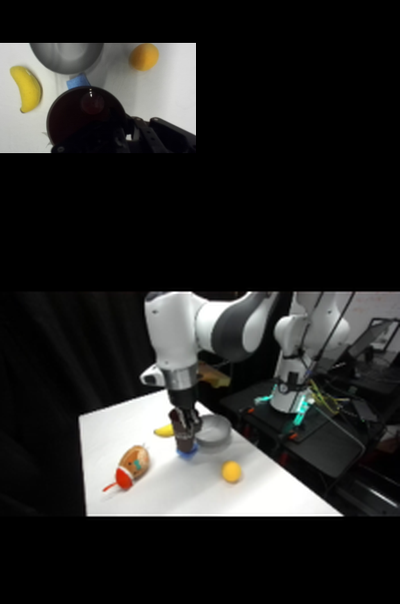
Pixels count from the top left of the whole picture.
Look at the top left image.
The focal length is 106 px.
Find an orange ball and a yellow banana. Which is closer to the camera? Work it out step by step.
Orange ball: at (144, 57), depth ≈ 25.8 cm
Yellow banana: at (27, 88), depth ≈ 28.9 cm
Depths: 25.8 < 28.9
Answer: orange ball
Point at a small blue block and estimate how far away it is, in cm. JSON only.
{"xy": [79, 81], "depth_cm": 27.9}
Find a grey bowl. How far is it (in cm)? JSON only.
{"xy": [66, 57], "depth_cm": 30.2}
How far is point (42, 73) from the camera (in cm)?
32.1
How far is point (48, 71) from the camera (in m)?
0.320
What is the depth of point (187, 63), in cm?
30.6
